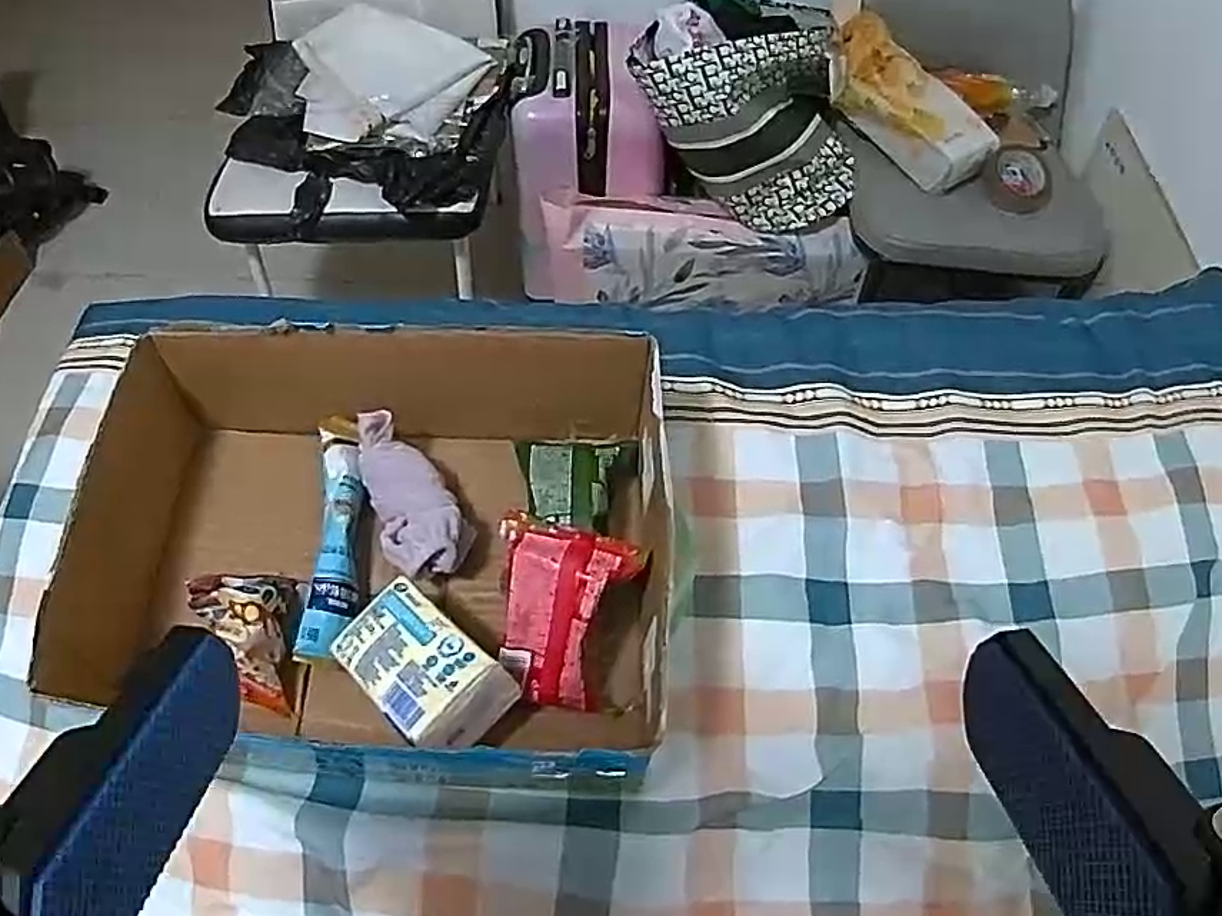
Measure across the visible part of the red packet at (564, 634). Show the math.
True size ~ 10.0 cm
Endpoints: (556, 706), (577, 530)
Size in the image = sqrt((577 - 556)**2 + (706 - 530)**2) = 177 px
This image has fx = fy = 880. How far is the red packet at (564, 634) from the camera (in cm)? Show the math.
Distance = focal length * true size / size in the image = 880 * 10.0 / 177 = 49.7 cm
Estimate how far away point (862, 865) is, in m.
0.424
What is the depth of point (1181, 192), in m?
0.984
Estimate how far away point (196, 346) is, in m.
0.529
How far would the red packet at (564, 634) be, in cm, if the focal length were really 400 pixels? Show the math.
Distance = focal length * true size / size in the image = 400 * 10.0 / 177 = 22.6 cm
